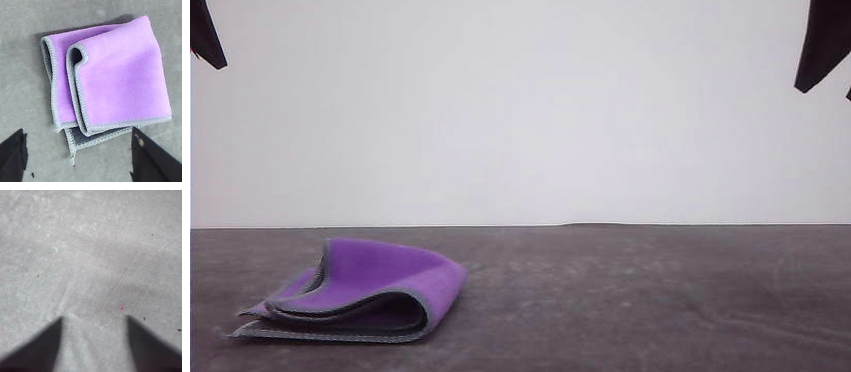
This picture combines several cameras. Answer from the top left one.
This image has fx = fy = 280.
What's the depth to the folded clothes at pixel column 110, row 79 in metres? No need to be exact. -> 0.32 m
Length of the straight line joining the point at column 114, row 107 and the point at column 83, row 178 in metres? No need to be exact. -> 0.08 m
Can you tell how far the point at column 83, row 178 is from the camera in metres? No need to be exact. -> 0.31 m
